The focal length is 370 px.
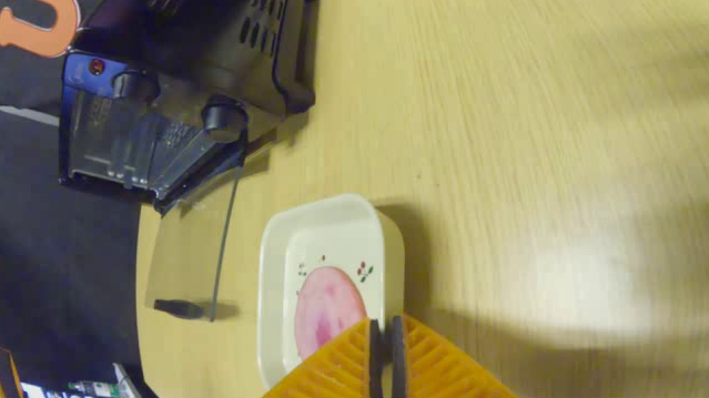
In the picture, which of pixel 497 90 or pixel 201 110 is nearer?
pixel 497 90

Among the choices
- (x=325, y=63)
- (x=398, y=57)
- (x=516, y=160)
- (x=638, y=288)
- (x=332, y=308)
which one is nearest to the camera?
(x=638, y=288)

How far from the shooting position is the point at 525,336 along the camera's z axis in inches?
5.34

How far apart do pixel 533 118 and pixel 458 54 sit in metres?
0.072

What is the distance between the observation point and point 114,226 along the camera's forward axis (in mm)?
1052

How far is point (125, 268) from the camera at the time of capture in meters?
1.061

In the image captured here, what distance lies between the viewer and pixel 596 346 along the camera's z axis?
0.364 feet

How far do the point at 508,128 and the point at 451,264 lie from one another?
8.3 cm

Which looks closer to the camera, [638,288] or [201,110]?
[638,288]

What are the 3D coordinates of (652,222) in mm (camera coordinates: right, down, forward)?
(118, 13, 106)

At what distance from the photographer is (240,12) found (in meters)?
0.254

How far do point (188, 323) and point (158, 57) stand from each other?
1.277ft

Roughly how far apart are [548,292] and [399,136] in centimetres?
13.4

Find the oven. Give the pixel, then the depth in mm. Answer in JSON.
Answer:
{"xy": [188, 53], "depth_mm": 212}

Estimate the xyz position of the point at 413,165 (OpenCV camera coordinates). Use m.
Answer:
(0.034, -0.022, 0.204)

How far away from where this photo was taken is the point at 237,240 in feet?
1.129

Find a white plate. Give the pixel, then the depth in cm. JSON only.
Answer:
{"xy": [322, 247], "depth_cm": 20.7}

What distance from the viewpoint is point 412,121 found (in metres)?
0.212

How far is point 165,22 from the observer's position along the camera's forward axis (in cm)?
20.3
